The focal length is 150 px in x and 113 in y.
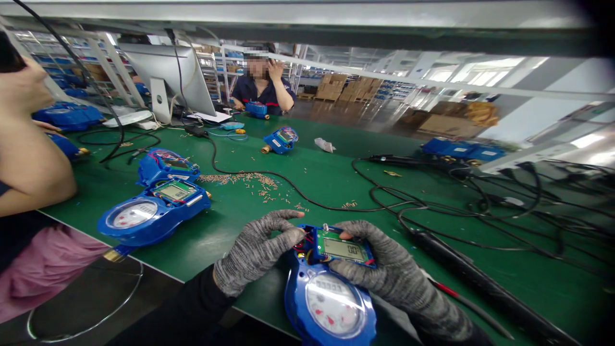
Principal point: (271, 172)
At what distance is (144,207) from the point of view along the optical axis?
0.259 meters

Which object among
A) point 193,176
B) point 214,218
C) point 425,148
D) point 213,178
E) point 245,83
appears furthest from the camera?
point 245,83

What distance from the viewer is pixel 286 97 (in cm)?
100.5

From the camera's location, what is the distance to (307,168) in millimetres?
547

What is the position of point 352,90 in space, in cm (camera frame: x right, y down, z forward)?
(422.3, -567.6, 777.6)

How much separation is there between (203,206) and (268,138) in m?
0.410

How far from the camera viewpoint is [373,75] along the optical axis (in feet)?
1.412

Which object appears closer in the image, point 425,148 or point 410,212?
point 410,212

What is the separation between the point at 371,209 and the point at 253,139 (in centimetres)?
59.6

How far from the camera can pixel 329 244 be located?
0.657 feet

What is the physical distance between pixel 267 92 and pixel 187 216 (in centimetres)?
124.7

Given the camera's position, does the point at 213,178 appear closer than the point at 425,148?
Yes

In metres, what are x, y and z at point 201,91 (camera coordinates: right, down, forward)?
(-0.313, -0.478, 0.668)

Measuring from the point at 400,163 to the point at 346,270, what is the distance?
2.256ft

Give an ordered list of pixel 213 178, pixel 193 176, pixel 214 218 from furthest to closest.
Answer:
pixel 213 178 > pixel 193 176 > pixel 214 218

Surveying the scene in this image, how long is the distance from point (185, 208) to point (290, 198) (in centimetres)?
25.3

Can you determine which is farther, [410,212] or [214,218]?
[410,212]

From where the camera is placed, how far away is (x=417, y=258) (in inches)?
11.79

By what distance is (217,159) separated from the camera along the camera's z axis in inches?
21.78

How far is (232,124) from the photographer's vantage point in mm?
830

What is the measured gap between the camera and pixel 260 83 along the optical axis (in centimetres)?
108.9

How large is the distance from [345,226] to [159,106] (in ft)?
3.381

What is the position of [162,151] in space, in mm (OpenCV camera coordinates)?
(-294, -74, 400)
